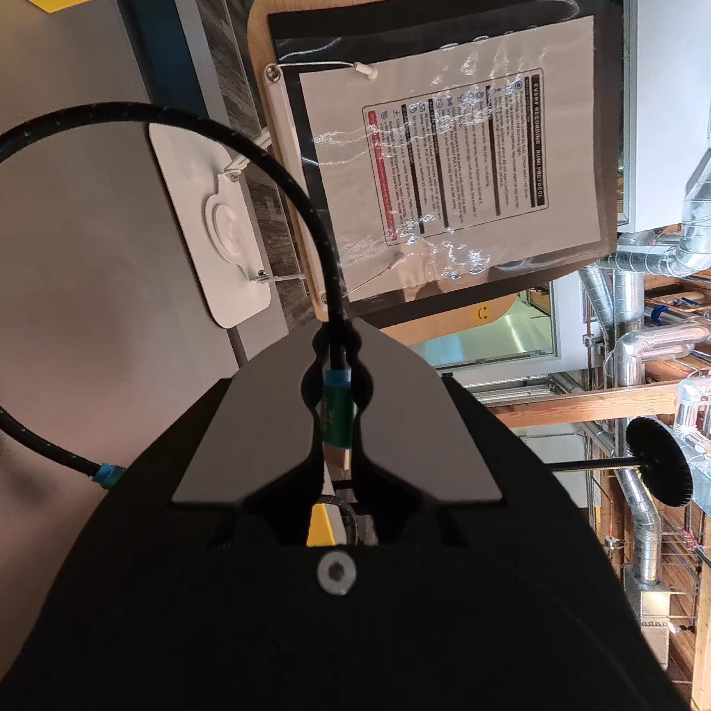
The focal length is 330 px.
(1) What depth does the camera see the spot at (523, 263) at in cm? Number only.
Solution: 36.3
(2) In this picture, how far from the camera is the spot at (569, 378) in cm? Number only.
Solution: 420.0
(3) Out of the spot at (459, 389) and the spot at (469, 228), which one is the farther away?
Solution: spot at (469, 228)
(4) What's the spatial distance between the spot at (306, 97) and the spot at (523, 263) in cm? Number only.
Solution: 27.2
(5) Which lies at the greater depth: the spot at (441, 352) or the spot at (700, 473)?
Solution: spot at (441, 352)
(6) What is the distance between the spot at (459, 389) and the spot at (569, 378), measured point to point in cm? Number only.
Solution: 486.5
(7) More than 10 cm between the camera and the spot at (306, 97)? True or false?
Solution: true
